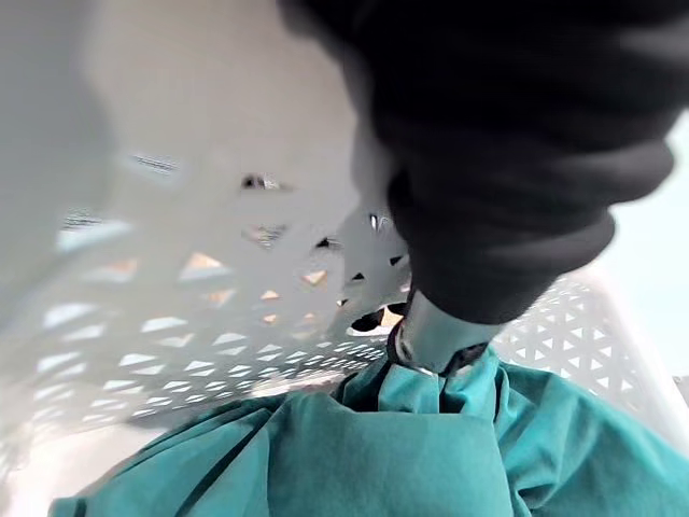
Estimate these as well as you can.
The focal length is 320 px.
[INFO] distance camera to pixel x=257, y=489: 3.3 in.
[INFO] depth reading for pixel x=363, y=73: 1.8 in.
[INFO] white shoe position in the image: No white shoe in this image.
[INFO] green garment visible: Yes.
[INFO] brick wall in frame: No.
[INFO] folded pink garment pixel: Not in the image.
